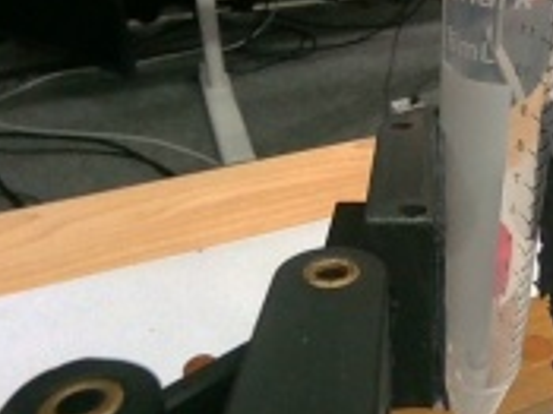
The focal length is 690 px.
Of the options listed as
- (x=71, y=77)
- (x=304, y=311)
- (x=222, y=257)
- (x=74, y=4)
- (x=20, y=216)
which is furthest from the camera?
(x=71, y=77)

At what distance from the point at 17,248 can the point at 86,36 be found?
1328 millimetres

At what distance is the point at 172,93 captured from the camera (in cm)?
180.7

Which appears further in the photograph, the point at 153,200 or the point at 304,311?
the point at 153,200

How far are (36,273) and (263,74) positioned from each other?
4.921ft

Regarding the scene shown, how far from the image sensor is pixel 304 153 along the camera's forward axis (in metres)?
0.467

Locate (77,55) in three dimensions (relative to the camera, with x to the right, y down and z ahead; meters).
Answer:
(-0.451, -0.359, 1.714)

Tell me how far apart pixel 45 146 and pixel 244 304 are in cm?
141.3

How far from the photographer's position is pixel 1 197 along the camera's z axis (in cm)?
151.2

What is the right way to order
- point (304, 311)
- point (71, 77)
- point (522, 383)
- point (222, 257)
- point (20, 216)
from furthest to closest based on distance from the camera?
point (71, 77) → point (20, 216) → point (222, 257) → point (522, 383) → point (304, 311)

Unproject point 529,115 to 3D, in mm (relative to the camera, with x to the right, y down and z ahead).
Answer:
(29, -10, 75)

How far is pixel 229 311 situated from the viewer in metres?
0.336

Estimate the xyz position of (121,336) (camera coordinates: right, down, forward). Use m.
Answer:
(-0.065, 0.056, 0.331)

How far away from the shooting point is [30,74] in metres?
1.930

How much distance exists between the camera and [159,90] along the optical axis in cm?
183.2

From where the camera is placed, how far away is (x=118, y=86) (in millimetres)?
1856

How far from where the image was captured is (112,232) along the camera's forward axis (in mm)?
419

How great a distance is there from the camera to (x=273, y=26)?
2.079 meters

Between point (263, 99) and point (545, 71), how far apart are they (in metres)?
1.695

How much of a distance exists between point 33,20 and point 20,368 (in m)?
1.579

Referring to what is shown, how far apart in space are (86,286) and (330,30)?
1803 mm

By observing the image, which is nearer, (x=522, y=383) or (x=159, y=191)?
(x=522, y=383)

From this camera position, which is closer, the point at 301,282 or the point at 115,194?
the point at 301,282
